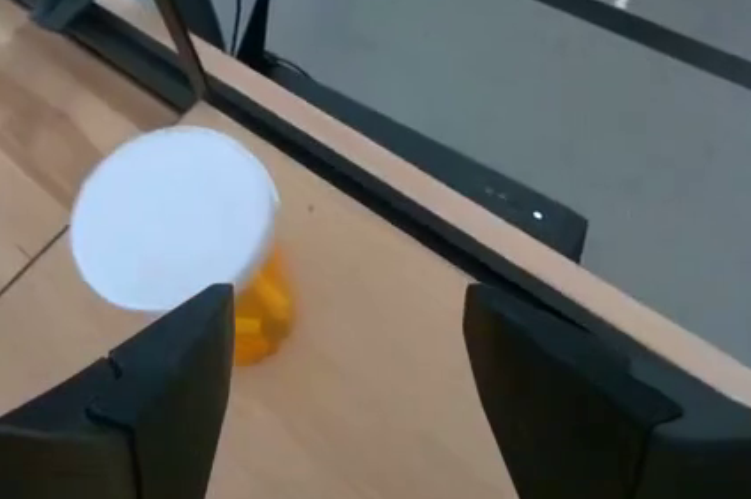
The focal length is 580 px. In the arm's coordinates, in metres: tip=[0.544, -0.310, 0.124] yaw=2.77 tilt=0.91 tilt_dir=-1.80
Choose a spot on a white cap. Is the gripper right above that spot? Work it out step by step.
White cap: pixel (178, 197)
Going straight down, the gripper lands at: (380, 389)
Gap right in the picture ≈ -0.038 m
Gap up in the picture ≈ 0.028 m
Picture right, in the arm's axes = (cos(yaw), sin(yaw)) = (cos(2.77), sin(2.77)) = (-0.932, 0.363)
Picture up, in the arm's axes = (-sin(yaw), cos(yaw)) = (-0.363, -0.932)
Move = gap right × picture right + gap up × picture up = -0.038 × (-0.932, 0.363) + 0.028 × (-0.363, -0.932) = (0.025, -0.040) m
Target = tip + move = (0.544, -0.310) + (0.025, -0.040) = (0.569, -0.350) m
Distance to move = √(0.025² + (-0.040)²) = 0.047 m
Lined up (within 0.02 m)? 0.047 ≥ 0.02, so no
